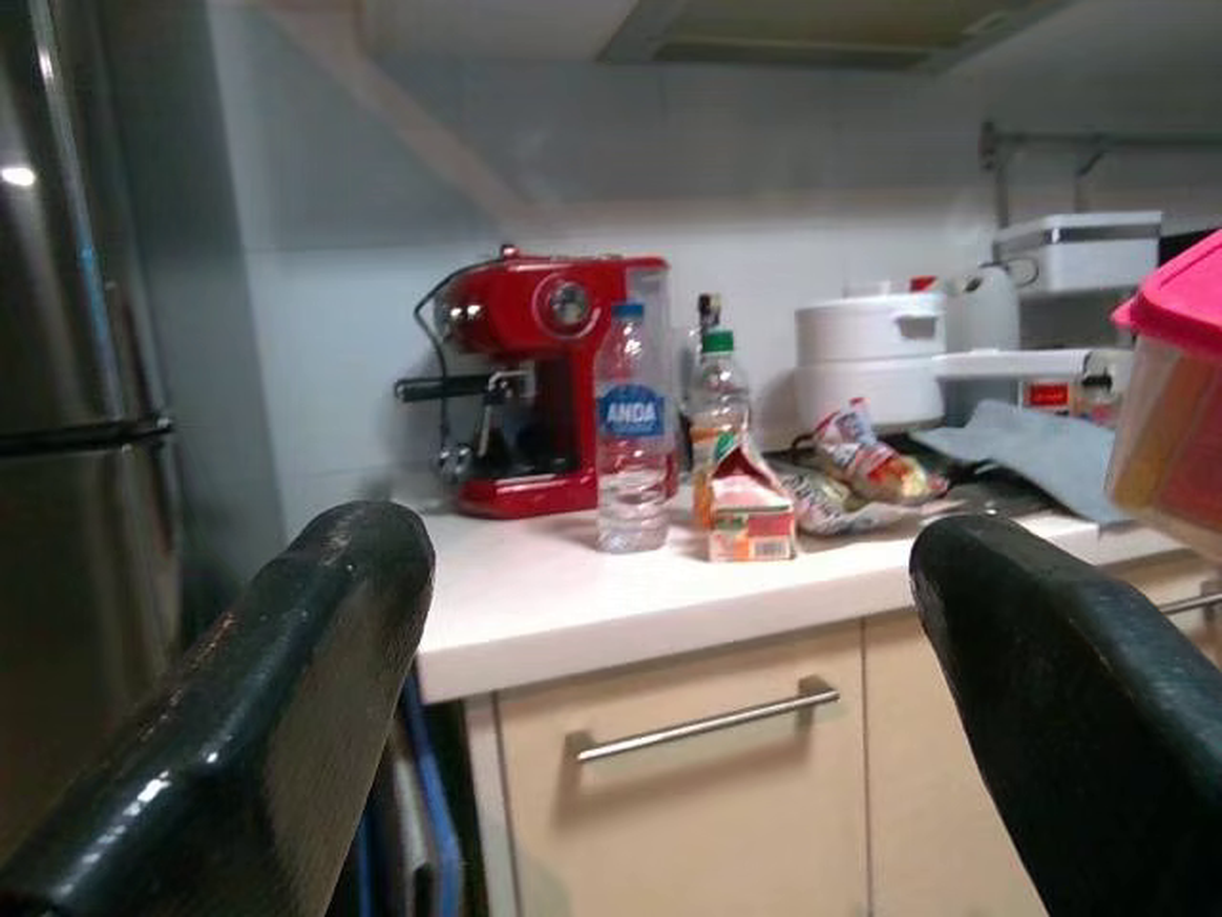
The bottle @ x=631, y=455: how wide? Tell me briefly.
The breadth of the bottle @ x=631, y=455 is about 5.6 centimeters.
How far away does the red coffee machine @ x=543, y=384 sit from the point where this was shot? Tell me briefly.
The estimated depth of the red coffee machine @ x=543, y=384 from the camera is 91.4 centimeters.
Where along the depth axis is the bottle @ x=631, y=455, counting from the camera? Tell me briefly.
The z-distance from the camera to the bottle @ x=631, y=455 is 65.2 centimeters.
